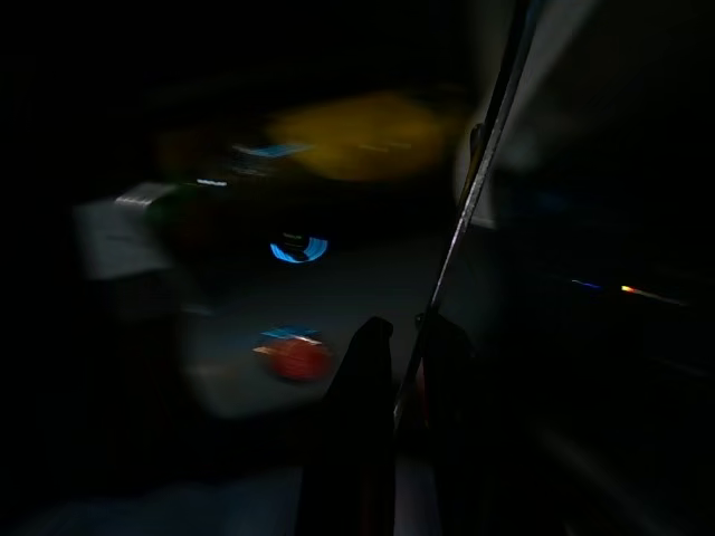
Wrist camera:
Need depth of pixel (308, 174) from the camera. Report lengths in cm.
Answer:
Around 42 centimetres.
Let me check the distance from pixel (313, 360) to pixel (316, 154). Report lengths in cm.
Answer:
Around 19 centimetres.
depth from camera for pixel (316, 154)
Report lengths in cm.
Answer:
Around 42 centimetres.
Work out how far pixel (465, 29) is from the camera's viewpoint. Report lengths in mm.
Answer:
Around 363 millimetres.
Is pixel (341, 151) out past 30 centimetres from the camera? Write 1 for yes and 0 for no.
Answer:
1
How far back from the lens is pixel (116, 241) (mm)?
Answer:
Around 477 millimetres.
